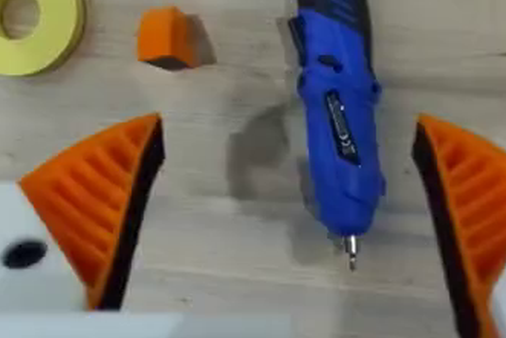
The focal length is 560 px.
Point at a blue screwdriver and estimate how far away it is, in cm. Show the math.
Position in the image: (330, 72)
Endpoints: (304, 104), (378, 95)
Size in pixels = √((378 - 304)² + (104 - 95)²) = 75 px
True size ≈ 5.1 cm
Depth = focal length · true size / size in pixels = 560 · 5.1 / 75 = 38.1 cm
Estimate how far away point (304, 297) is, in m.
0.407
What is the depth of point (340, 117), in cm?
36.8
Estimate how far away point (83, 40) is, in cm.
41.7
